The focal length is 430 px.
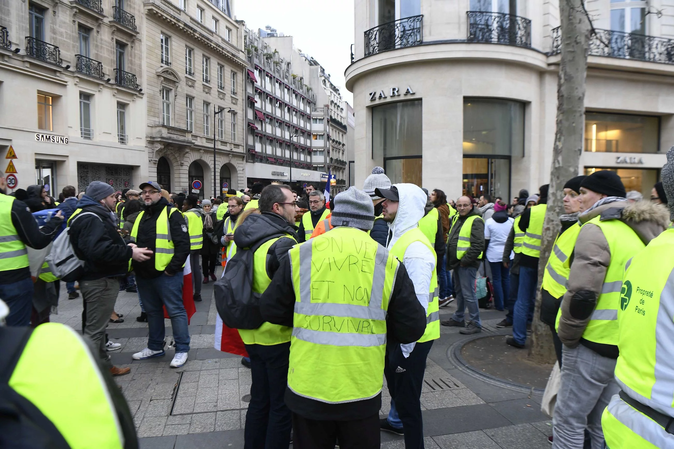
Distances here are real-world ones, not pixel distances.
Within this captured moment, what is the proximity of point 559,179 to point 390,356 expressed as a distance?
12.0 ft

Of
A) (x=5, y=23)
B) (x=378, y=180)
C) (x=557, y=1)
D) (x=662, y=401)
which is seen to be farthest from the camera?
(x=5, y=23)

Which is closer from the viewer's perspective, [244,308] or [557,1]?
[244,308]

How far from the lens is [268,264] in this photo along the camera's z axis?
2971 millimetres

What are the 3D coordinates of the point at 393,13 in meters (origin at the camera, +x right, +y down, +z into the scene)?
(2.11, -7.95, 16.11)

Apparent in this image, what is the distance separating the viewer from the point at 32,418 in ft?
2.70

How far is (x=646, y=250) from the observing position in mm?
1724

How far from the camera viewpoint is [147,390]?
4578 millimetres

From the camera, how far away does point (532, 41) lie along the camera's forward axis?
614 inches

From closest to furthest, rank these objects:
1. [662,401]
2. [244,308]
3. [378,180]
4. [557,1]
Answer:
[662,401], [244,308], [378,180], [557,1]

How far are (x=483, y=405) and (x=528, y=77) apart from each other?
14.6m

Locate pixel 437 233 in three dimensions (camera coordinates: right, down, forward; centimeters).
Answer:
(160, 14, 679)

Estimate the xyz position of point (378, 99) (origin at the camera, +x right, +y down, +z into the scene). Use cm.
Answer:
(160, -480, 1644)

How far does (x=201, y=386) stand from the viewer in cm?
467

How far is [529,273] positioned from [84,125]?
88.6 ft

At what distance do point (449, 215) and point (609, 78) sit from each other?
492 inches

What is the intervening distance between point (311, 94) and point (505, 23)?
203 feet

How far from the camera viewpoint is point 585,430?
312cm

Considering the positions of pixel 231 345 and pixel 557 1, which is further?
pixel 557 1

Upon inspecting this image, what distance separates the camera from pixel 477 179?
16.1m

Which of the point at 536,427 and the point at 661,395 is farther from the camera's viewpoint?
the point at 536,427

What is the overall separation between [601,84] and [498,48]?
4991 millimetres

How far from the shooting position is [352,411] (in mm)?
2299
